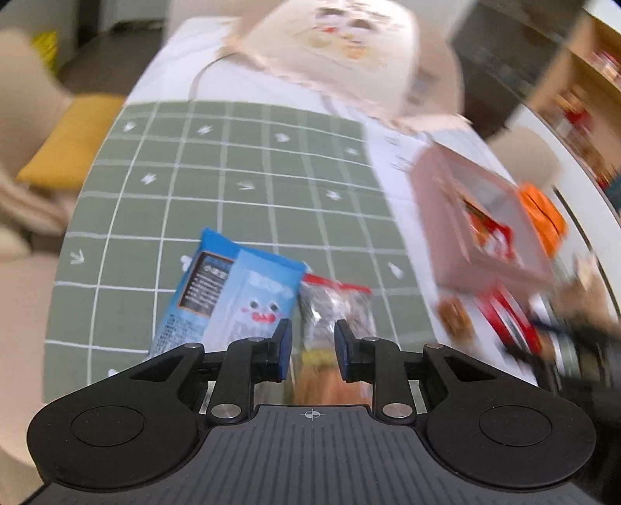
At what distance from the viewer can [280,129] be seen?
1.153 ft

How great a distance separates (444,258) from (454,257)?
1.6 centimetres

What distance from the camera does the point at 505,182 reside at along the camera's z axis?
1.319 feet

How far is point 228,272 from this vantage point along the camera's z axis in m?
0.212

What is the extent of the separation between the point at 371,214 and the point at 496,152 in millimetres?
1181

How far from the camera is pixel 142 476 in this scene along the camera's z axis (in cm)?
3.6

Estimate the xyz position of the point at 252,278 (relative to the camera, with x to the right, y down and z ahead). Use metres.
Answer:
(-0.044, 0.016, 0.216)

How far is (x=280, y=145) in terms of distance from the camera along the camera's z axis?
13.38 inches

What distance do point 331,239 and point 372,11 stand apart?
1.699 feet

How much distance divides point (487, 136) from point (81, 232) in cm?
183.1

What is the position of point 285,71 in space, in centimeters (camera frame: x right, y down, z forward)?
(-4.8, -35.6, 47.5)

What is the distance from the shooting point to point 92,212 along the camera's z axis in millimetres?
207

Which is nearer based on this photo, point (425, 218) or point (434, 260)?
point (434, 260)

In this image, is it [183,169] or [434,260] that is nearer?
[183,169]

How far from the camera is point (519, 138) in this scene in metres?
1.006

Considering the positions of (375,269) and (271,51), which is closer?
(375,269)

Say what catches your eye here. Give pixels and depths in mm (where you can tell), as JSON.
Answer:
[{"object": "blue packet", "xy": [229, 299], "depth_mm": 199}, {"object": "clear packet", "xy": [336, 311]}]

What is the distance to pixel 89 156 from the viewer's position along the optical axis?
1.668ft
